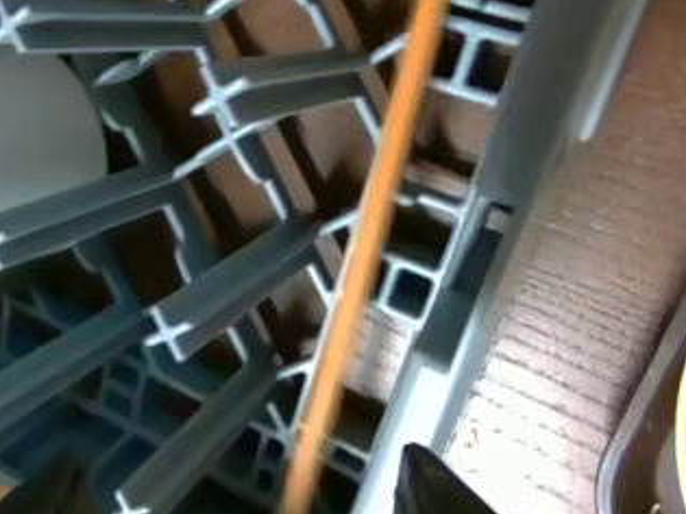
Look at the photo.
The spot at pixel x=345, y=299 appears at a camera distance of 8.4in.
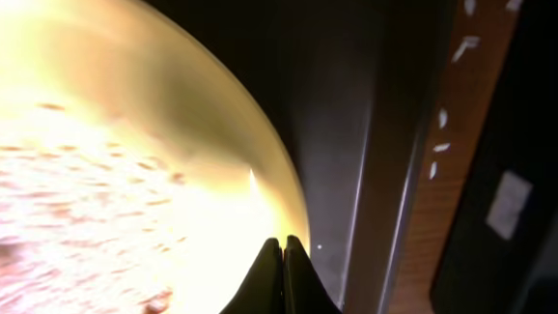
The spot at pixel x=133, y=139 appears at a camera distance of 4.2in.
